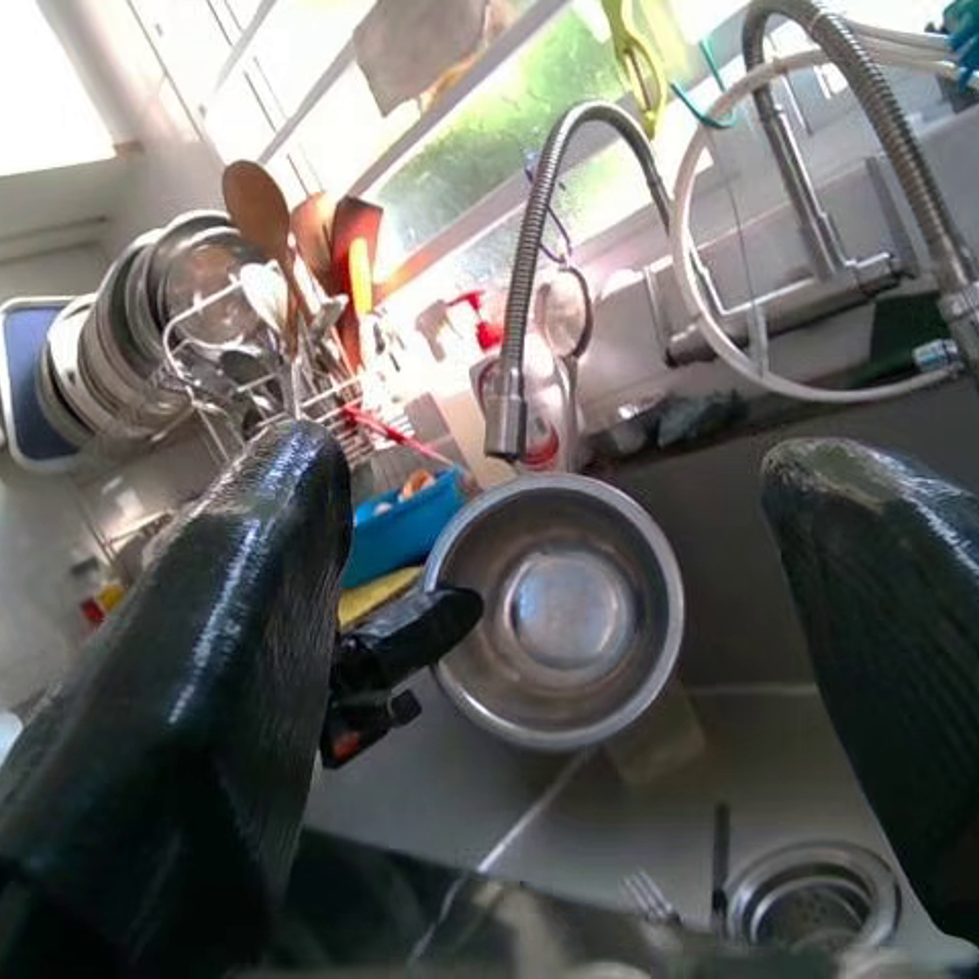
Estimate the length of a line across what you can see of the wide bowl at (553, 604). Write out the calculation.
True span ~ 12.8 cm
Opposite edges: (553, 476), (553, 749)
Span in the image = 749 - 476 = 273 px
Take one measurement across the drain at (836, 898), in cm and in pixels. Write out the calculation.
True span ~ 9.0 cm
Opposite edges: (731, 898), (898, 898)
Span in the image = 898 - 731 = 167 px
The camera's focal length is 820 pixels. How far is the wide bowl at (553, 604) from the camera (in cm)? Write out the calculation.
Distance from the camera = focal length * true span / span in the image = 820 * 12.8 / 273 = 38.4 cm
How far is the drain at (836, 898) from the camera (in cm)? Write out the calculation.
Distance from the camera = focal length * true span / span in the image = 820 * 9.0 / 167 = 44.2 cm
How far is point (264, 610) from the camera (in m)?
0.07
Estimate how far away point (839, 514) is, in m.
0.08
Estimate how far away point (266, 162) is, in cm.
88.5
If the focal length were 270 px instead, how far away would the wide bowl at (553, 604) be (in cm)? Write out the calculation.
Distance from the camera = focal length * true span / span in the image = 270 * 12.8 / 273 = 12.7 cm
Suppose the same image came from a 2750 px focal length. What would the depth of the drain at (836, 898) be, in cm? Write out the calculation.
Distance from the camera = focal length * true span / span in the image = 2750 * 9.0 / 167 = 148.2 cm
